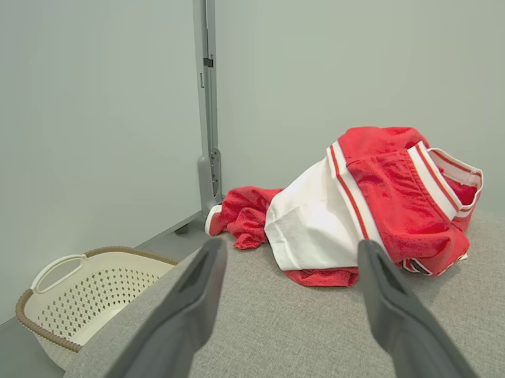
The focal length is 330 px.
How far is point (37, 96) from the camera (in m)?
0.53
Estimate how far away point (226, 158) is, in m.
1.04
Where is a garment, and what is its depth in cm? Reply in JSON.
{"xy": [388, 191], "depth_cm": 27.4}
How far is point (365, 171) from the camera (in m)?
0.28
